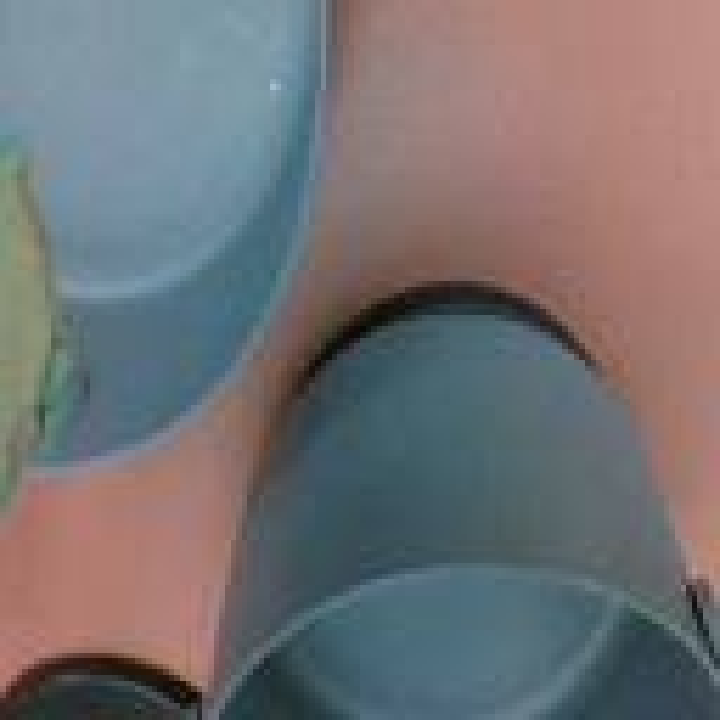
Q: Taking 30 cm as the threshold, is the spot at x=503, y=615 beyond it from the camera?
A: No.
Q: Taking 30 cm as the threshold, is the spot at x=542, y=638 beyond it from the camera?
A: No.
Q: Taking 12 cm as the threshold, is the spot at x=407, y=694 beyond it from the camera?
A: Yes.
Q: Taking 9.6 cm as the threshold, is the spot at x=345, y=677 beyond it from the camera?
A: Yes.
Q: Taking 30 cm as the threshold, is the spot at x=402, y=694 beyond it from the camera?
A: No.
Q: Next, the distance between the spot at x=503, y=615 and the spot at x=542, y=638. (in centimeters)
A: 1.4 cm.
